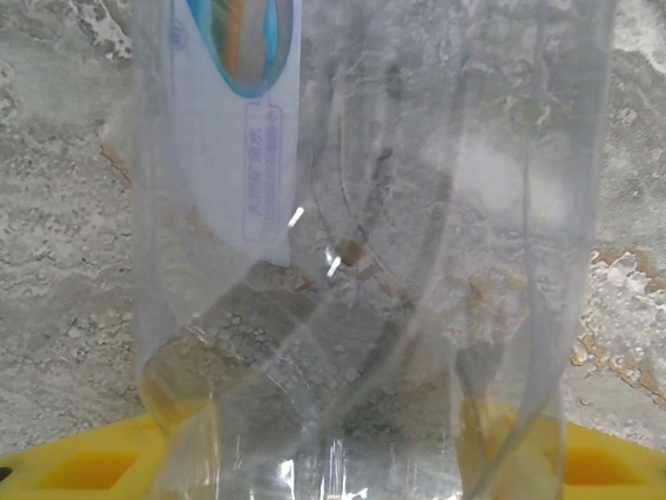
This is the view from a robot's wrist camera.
From the lens, pixel (466, 163) is about 3.6 inches away.
From the lens, pixel (99, 125) is about 3.4 inches away.
Measured point to point, pixel (118, 176) and pixel (99, 125) are 0.4 inches apart.
The depth of pixel (355, 216) is 3.6 inches.
The direct distance between pixel (466, 163) and pixel (2, 338) works out to 3.9 inches.
In camera coordinates, pixel (185, 54) has a depth of 3.4 inches.
The camera is separated from pixel (118, 176) by 3.4 inches.
The camera is separated from pixel (2, 338) by 3.5 inches.
